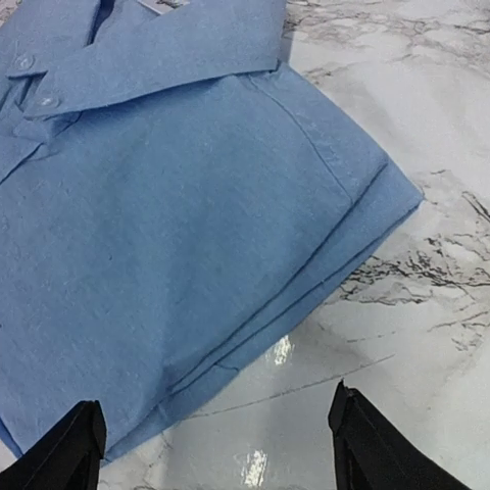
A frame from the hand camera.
how far ahead along the gripper direction is the light blue shirt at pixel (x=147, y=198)
(in centimeters) Just the number. -> 7.2
The gripper should point straight at the light blue shirt. How far must it move in each in-plane direction? (in centimeters) Just the number. Positive means left and down. -> (2.4, -4.2)
